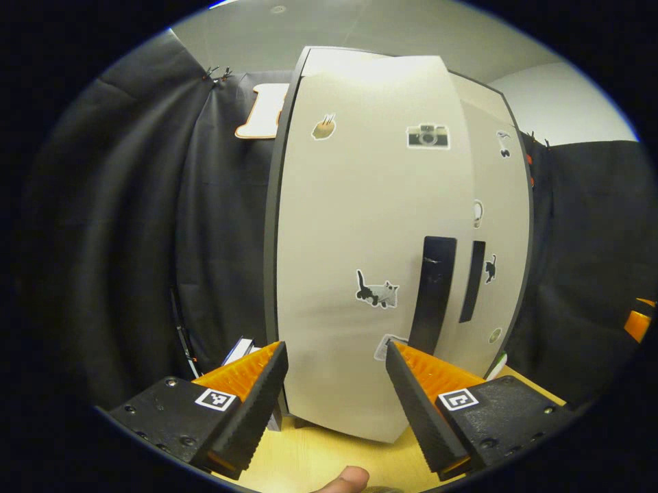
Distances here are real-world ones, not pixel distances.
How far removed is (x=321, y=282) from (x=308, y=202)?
125mm

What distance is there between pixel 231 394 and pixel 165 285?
2.192 ft

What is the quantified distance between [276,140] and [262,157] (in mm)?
387

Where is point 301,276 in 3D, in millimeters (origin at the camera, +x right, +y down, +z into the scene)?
(-39, 48, 298)

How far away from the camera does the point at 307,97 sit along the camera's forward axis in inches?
10.98

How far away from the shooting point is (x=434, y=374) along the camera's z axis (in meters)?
0.091

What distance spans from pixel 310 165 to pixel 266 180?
0.413m

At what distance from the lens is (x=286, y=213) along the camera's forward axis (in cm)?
29.6

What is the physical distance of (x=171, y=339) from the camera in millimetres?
523

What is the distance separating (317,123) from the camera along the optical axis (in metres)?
0.279

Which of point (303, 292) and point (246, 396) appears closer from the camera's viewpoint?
point (246, 396)

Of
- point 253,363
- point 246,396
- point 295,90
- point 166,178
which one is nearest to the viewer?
point 246,396

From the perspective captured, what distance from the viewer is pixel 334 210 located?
28.6cm

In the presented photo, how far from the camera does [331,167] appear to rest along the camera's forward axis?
0.282 metres

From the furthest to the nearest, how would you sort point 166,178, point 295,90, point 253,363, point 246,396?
point 166,178 → point 295,90 → point 253,363 → point 246,396

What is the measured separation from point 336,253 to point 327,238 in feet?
0.081

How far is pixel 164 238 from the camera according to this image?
531 mm

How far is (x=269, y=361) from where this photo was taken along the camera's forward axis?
0.388 ft

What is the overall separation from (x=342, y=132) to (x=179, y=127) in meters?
0.605

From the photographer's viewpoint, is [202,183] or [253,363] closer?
[253,363]

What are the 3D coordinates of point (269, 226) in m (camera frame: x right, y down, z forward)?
(-0.084, -0.033, 0.303)

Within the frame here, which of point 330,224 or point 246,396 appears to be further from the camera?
point 330,224

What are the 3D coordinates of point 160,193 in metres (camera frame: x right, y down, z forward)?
(-0.500, -0.179, 0.489)
